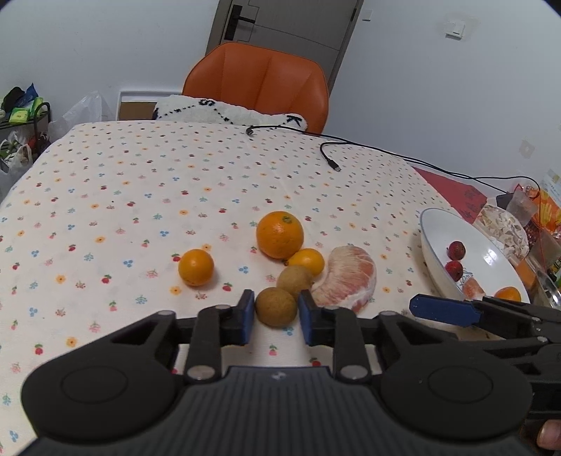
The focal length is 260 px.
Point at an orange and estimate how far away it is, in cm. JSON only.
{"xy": [279, 232], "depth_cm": 19.9}
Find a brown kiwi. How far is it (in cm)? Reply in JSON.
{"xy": [275, 306], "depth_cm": 15.5}
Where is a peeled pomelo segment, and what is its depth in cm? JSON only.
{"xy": [349, 284], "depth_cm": 19.0}
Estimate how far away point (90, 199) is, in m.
0.202
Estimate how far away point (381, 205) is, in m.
0.351
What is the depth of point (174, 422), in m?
0.040
